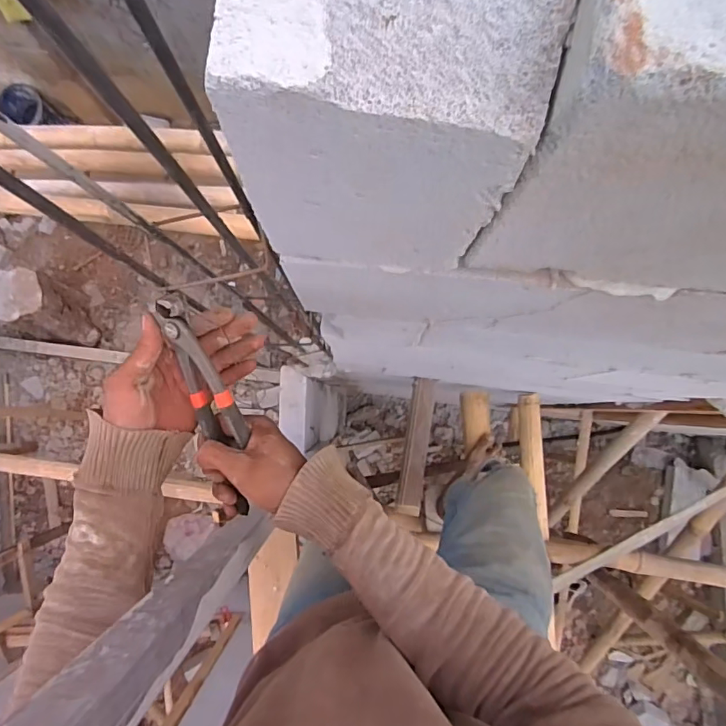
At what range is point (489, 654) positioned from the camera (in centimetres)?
37.3

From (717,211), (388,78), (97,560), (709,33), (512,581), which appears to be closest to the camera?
(709,33)

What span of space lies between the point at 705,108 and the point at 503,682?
361 millimetres

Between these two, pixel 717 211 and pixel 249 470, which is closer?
pixel 717 211

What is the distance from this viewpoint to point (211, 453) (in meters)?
0.402

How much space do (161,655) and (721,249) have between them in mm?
377

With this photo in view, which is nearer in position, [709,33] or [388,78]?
[709,33]

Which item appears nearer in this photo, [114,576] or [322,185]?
[322,185]

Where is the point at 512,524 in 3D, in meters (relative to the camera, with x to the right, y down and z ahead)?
(0.208, 0.235, 0.744)

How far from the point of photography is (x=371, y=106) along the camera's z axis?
192mm

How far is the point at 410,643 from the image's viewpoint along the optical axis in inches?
15.53

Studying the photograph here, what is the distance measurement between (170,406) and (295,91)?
32.9 centimetres

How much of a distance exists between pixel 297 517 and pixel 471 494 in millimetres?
545

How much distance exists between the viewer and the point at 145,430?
16.05 inches

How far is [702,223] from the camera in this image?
0.265 meters

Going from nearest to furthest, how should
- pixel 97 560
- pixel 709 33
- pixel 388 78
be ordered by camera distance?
pixel 709 33 < pixel 388 78 < pixel 97 560

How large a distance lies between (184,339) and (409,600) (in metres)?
0.275

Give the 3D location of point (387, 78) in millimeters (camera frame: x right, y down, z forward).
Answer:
(7, -99, 192)

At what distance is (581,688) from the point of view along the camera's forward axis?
0.363 m

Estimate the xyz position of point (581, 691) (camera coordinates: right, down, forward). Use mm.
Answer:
(151, 233, 362)

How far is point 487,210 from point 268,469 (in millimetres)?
253

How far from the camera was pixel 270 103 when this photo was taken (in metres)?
0.190

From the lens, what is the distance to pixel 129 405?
0.389 metres
